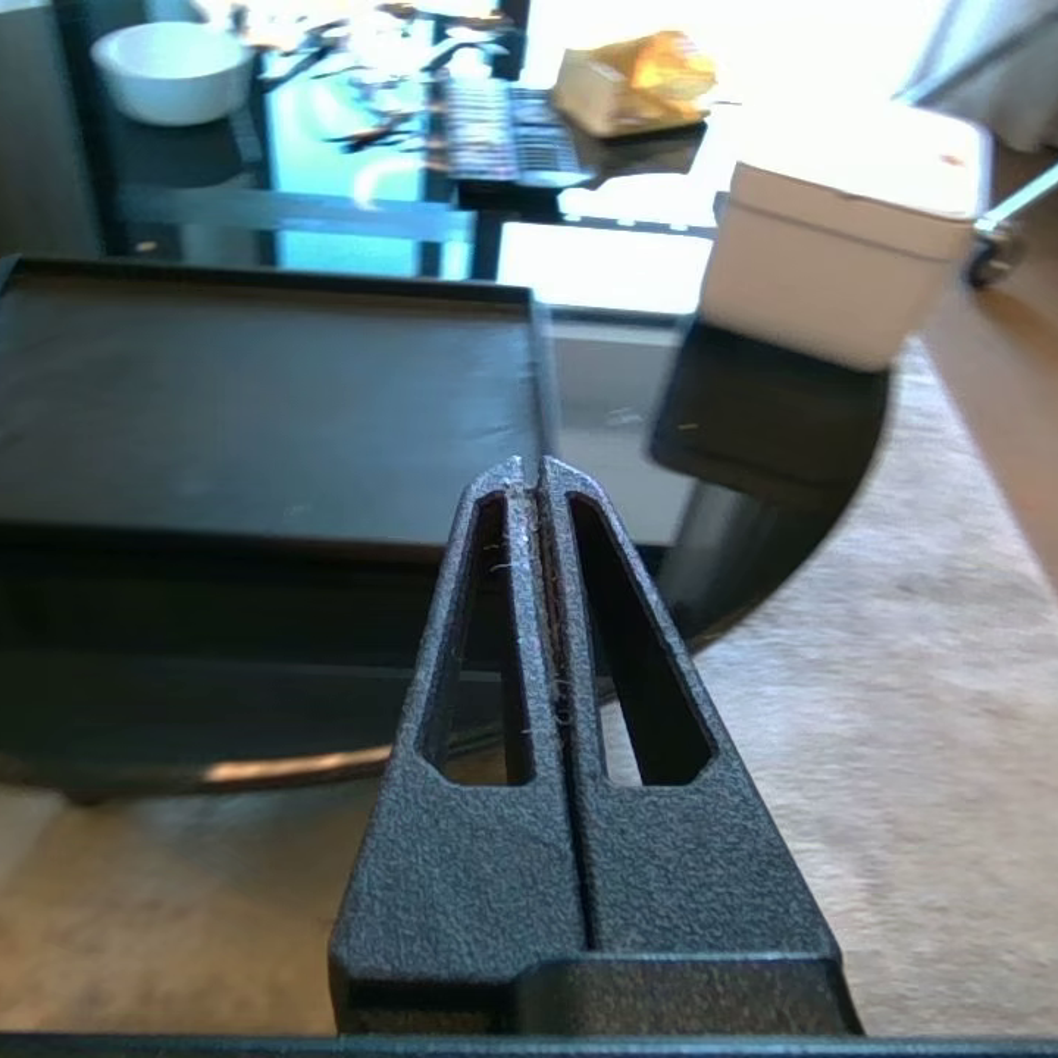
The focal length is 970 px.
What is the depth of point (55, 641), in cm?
43.8
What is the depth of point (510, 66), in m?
0.92
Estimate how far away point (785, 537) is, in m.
0.52
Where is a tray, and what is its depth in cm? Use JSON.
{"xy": [222, 406], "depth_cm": 55.0}
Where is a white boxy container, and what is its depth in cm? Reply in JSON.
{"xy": [863, 174], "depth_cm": 56.2}
